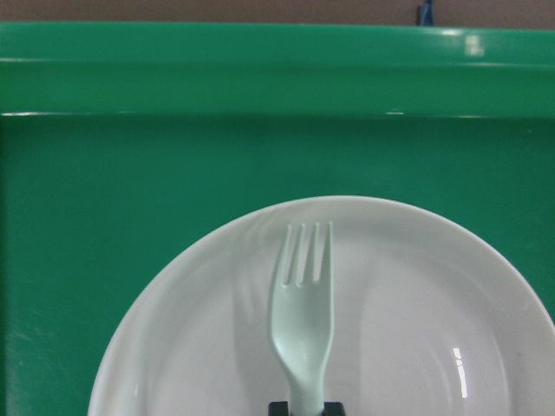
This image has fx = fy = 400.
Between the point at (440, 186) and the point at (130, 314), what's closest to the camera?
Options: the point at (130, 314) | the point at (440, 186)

the point at (130, 314)

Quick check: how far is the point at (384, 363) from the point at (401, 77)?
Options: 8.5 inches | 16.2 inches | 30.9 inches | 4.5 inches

4.5 inches

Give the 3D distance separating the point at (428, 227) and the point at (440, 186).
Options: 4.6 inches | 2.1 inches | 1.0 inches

1.0 inches

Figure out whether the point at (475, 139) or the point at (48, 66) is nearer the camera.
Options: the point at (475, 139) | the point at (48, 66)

the point at (48, 66)

